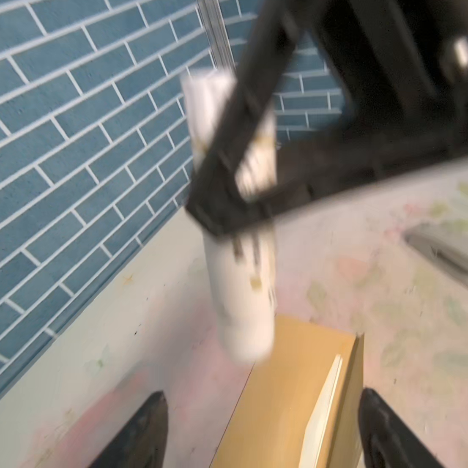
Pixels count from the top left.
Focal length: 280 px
Look at the cream-beige paper letter near (322, 403): is the white cylindrical plastic tube near (242, 295) to its left or its right in the photo? Answer in JSON.
=> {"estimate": "left"}
Up or down in the image: which way must the cream-beige paper letter near (322, 403) move to reach the white cylindrical plastic tube near (242, 295)? Answer in JSON.
=> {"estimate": "up"}
Which way, closer to the camera or farther from it, must the cream-beige paper letter near (322, 403) be carried to arrive at the white cylindrical plastic tube near (242, 295)? Answer in JSON.
=> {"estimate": "closer"}
